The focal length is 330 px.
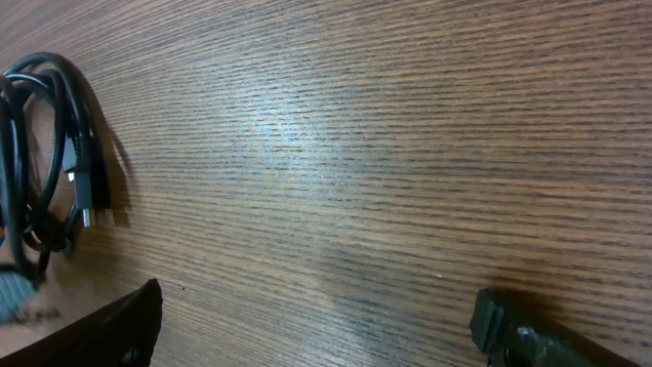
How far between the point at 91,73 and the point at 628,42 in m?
0.247

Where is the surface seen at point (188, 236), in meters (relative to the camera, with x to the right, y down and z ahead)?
(-0.068, 0.026, 0.162)

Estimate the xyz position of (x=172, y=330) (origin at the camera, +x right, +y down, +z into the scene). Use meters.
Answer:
(-0.081, 0.077, 0.173)

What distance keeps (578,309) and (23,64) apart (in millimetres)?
333

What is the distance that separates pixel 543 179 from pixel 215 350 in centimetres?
15.3

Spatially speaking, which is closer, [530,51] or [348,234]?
[530,51]

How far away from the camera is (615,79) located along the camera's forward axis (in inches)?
3.21

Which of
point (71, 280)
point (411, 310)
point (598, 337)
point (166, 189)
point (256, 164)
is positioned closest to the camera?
point (598, 337)

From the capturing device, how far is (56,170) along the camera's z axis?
19.9 cm

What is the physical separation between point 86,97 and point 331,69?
0.171 m

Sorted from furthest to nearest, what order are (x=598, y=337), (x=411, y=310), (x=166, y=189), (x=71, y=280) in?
(x=71, y=280), (x=166, y=189), (x=411, y=310), (x=598, y=337)

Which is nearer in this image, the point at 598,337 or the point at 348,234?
the point at 598,337

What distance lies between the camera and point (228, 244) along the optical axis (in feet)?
0.489

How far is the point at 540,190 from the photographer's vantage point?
0.296ft

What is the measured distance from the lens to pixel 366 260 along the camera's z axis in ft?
0.383

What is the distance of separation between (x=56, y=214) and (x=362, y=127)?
0.235 metres

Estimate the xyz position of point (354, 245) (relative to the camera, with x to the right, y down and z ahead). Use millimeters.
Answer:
(10, 22, 119)

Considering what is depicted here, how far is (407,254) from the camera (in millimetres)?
109

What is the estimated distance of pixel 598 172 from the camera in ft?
0.276

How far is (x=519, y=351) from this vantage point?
0.079 metres

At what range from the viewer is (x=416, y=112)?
0.106m

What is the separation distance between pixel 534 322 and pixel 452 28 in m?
0.082

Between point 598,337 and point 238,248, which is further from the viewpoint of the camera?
point 238,248
